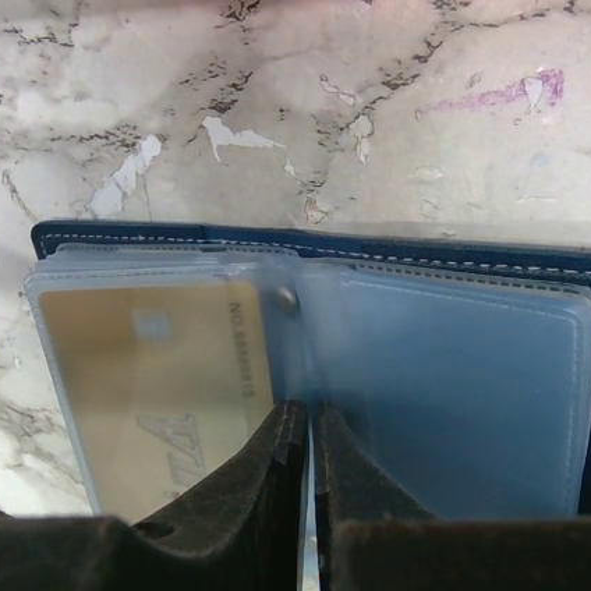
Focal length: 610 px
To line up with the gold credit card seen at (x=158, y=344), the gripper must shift left.
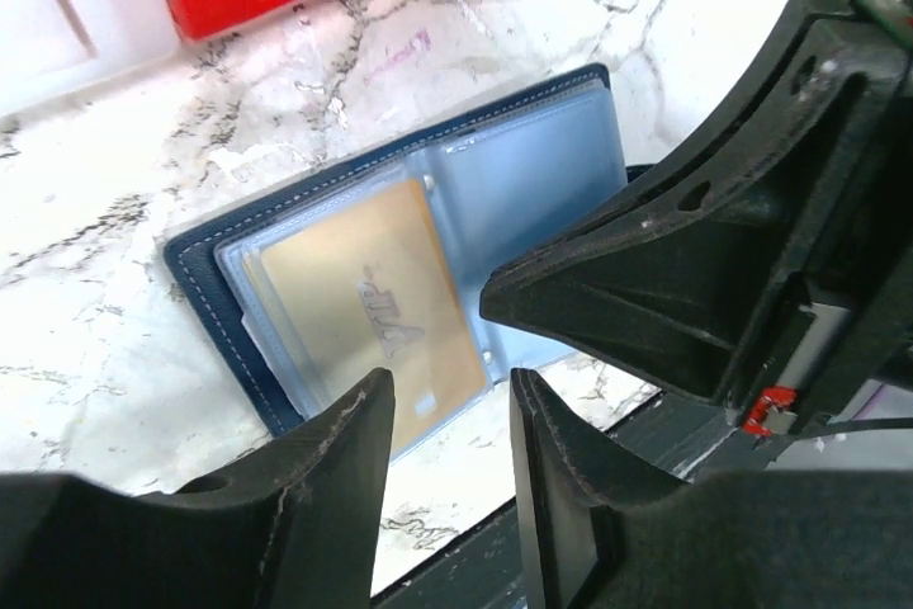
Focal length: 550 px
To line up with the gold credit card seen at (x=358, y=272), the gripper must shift left.
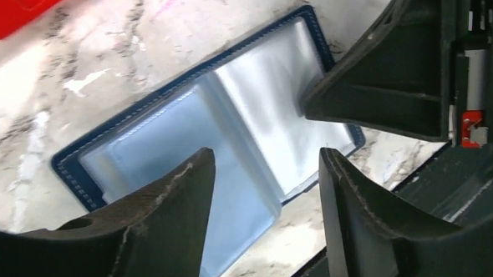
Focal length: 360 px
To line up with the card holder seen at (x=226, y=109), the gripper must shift left.
